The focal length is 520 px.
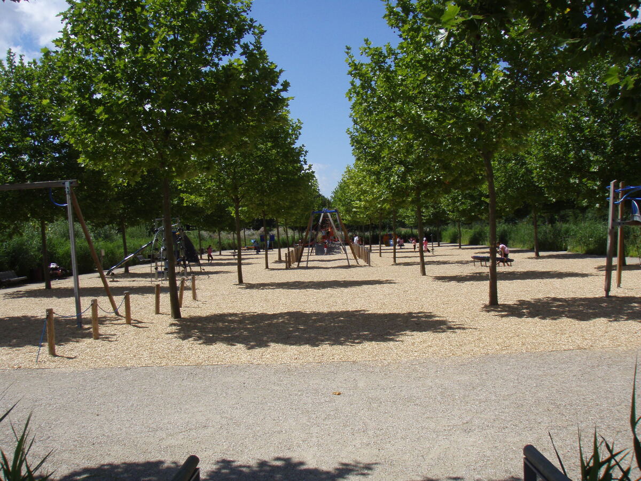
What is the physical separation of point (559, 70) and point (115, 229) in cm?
3310

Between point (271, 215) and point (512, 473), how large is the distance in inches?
895

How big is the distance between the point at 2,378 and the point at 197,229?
33406mm

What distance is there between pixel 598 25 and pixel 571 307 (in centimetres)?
847

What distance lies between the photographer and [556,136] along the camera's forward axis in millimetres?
18094

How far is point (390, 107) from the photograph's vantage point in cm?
1082

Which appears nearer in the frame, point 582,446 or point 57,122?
point 582,446

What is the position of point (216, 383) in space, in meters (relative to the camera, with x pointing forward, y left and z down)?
(6.21, 1.25, 1.72)

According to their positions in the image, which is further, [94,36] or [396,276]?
[396,276]

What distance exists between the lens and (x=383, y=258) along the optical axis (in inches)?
1277

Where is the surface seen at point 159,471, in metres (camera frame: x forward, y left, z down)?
(3.86, 1.20, 1.72)

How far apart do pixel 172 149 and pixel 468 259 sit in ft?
69.4

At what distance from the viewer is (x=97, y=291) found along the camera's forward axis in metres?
17.7

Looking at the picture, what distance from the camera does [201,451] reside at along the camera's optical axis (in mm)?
4238

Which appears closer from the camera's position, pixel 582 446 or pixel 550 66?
pixel 582 446

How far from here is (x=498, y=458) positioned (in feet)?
12.8

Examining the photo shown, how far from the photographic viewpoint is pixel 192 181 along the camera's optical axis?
1892cm

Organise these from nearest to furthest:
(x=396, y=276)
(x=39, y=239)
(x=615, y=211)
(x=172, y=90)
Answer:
(x=172, y=90), (x=615, y=211), (x=396, y=276), (x=39, y=239)

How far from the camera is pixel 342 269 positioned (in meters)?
24.5

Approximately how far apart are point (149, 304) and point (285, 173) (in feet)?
27.4

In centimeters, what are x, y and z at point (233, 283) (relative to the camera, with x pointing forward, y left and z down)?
(1909, 321, 159)

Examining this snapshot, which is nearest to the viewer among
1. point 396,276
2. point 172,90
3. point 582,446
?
point 582,446

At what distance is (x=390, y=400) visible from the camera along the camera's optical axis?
17.6 feet
